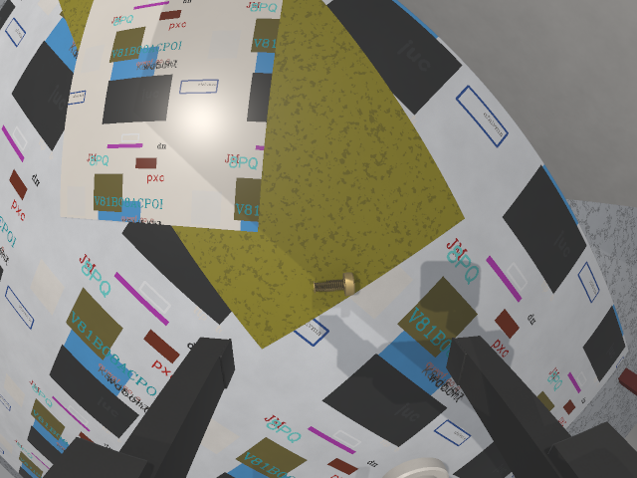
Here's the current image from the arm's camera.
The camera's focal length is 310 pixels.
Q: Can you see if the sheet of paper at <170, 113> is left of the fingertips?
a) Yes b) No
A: a
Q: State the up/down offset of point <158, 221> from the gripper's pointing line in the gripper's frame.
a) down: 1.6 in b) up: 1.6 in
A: b
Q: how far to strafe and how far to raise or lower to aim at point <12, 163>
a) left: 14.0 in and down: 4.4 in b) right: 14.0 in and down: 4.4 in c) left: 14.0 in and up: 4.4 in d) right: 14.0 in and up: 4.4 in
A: c
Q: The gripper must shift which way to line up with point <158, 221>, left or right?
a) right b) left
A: b
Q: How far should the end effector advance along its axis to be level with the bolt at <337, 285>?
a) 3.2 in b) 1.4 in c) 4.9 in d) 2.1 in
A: c
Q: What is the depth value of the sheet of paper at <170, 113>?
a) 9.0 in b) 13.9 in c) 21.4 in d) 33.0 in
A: a
